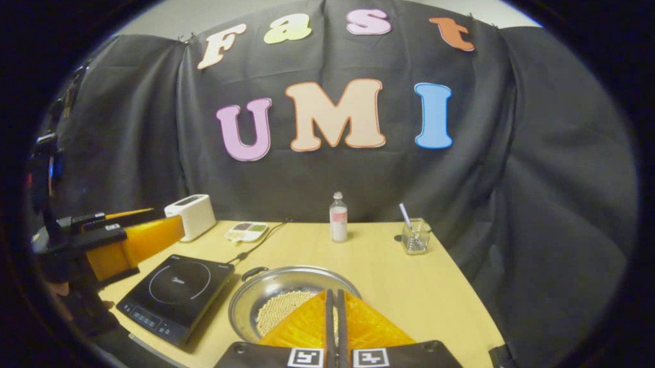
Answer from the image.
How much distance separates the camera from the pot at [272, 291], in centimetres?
39.0 centimetres
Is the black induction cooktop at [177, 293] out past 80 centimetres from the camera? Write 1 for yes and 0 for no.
0
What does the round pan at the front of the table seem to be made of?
Shiny metal
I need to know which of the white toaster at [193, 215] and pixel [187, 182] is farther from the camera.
pixel [187, 182]
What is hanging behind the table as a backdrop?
A black cloth hangs behind the table, with colourful letters on it.
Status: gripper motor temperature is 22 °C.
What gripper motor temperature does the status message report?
The gripper motor temperature is reported as 22 °C.
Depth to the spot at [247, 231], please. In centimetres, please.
72.3 centimetres
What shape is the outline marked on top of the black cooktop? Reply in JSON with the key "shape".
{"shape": "circle"}
